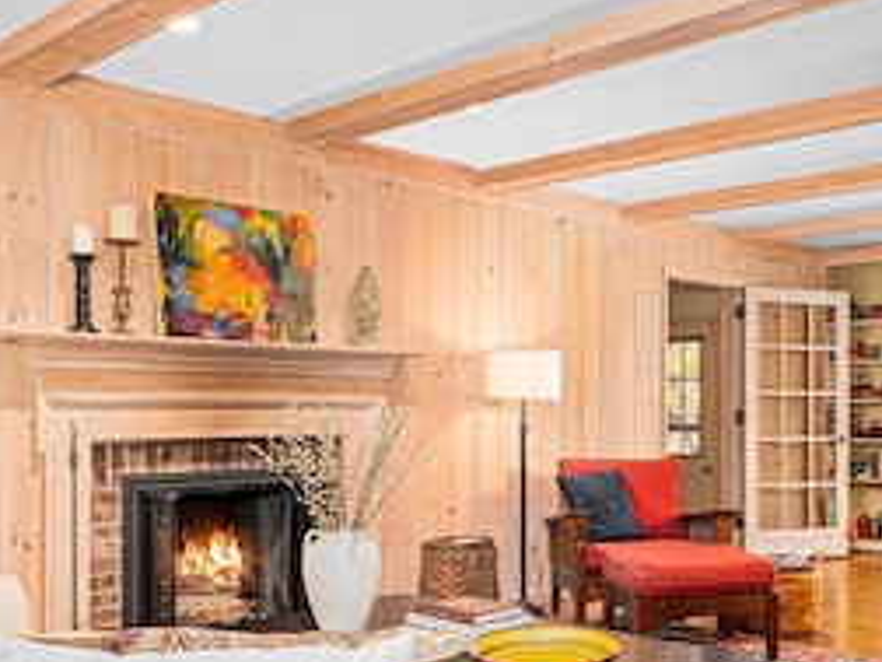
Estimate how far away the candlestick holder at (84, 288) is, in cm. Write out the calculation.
Edges: (82, 253), (82, 333)
Real size ≈ 29.3 cm
Apparent size = 333 - 253 = 80 px
Focal length ≈ 1110 px
Depth = focal length * real size / apparent size = 1110 * 29.3 / 80 = 406.5 cm
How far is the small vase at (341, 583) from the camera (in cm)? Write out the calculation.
Edges: (341, 530), (341, 635)
Real size ≈ 27.9 cm
Apparent size = 635 - 530 = 105 px
Depth = focal length * real size / apparent size = 1110 * 27.9 / 105 = 294.9 cm
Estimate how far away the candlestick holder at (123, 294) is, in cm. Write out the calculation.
Edges: (126, 243), (120, 334)
Real size ≈ 35.3 cm
Apparent size = sqrt((126 - 120)^2 + (334 - 243)^2) = 91 px
Depth = focal length * real size / apparent size = 1110 * 35.3 / 91 = 430.6 cm
